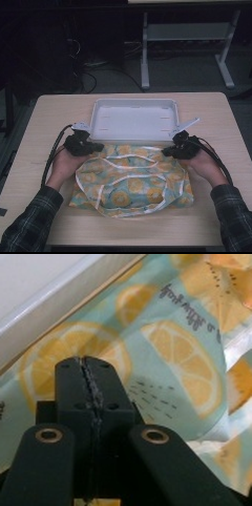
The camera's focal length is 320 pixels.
Out of the spot at 240,302 and the spot at 111,340, which one is the farther away? Tell me briefly. That would be the spot at 240,302.
Give me the range from the camera to the cloth near 184,348. Measure in m. Round it. Tell me briefly. The cloth near 184,348 sits about 0.15 metres away.
Depth-wise, the spot at 96,391 or the spot at 151,287: which comes first? Tell me briefly. The spot at 96,391 is nearer.
Please verify whether the lens is less than 0.07 metres from the spot at 5,299. Yes or no? No.
Depth to the spot at 146,496, please. Measure in m. Round it. Tell me briefly. It's about 0.07 metres away.
The spot at 242,469 is how far from the camera (m)? Round it. Tell me briefly. The depth is 0.15 metres.
What is the distance between the cloth near 184,348 and the spot at 242,469, measured point to point (m)? Round it. Tell me briefly. Around 0.06 metres.
